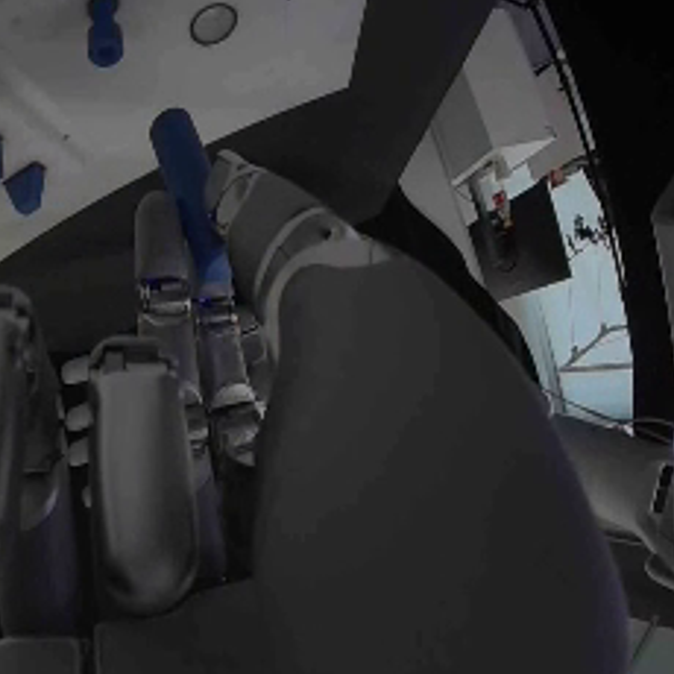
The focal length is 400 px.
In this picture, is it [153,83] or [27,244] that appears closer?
[153,83]

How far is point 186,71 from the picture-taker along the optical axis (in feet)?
0.558

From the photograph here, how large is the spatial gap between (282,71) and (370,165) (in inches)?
9.57

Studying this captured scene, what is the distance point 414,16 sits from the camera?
0.705ft

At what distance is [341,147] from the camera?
14.25 inches

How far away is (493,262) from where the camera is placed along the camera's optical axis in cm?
179.1

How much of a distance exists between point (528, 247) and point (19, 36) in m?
1.861

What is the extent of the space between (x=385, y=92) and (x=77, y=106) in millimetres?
228

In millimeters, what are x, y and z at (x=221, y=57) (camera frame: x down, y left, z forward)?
(-113, 56, 174)

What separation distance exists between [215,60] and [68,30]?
0.251ft

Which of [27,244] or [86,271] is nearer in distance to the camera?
[27,244]

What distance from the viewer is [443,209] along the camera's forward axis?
153.1 cm

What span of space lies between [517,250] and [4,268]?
184.5 centimetres

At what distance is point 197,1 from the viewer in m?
0.135

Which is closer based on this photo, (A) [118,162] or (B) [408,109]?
(A) [118,162]

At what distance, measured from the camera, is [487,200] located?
1.675m

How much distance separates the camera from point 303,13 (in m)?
0.175

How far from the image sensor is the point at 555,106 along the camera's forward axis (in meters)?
2.463

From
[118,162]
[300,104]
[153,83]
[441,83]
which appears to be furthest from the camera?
[441,83]

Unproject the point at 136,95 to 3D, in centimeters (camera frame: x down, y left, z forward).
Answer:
(-9.7, 9.7, 16.6)

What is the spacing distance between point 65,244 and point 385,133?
0.989 feet

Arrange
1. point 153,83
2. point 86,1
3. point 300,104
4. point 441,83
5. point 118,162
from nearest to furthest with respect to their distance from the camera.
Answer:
point 86,1, point 153,83, point 118,162, point 300,104, point 441,83

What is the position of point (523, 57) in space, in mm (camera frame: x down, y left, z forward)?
(-1056, -905, 1606)
